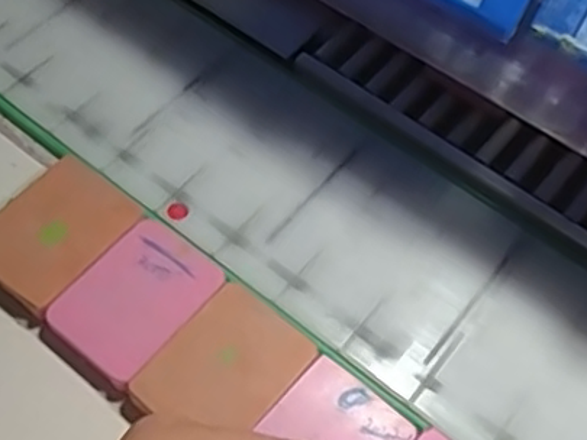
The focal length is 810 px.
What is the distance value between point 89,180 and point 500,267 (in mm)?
206

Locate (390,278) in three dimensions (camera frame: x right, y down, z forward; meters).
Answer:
(0.046, 0.028, 0.390)

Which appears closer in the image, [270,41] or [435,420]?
[435,420]

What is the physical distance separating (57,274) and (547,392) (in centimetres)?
22.7

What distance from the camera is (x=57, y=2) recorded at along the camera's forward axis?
46.7cm

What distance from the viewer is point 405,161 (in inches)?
16.72

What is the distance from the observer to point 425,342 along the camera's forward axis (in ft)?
1.228

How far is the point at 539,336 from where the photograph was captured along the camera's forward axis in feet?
1.234

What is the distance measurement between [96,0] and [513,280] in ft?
0.926

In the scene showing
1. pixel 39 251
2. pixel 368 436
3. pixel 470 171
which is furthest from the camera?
pixel 470 171

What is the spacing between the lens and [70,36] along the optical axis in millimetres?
455

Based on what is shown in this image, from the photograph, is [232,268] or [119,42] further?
[119,42]

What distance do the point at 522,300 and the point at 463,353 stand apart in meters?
0.041

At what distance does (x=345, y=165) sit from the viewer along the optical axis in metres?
0.421

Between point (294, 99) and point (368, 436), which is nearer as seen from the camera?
point (368, 436)

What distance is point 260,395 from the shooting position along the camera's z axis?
34.7 cm

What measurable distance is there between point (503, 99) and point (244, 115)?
0.510ft

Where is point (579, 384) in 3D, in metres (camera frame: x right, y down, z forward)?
(0.128, 0.074, 0.364)

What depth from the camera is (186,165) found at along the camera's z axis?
0.418 m

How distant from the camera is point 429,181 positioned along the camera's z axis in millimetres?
419

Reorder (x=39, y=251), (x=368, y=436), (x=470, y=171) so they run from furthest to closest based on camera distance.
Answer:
(x=470, y=171) > (x=39, y=251) > (x=368, y=436)

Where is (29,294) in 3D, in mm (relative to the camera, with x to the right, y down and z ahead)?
(-120, 34, 368)

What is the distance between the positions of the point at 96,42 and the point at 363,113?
0.503 ft
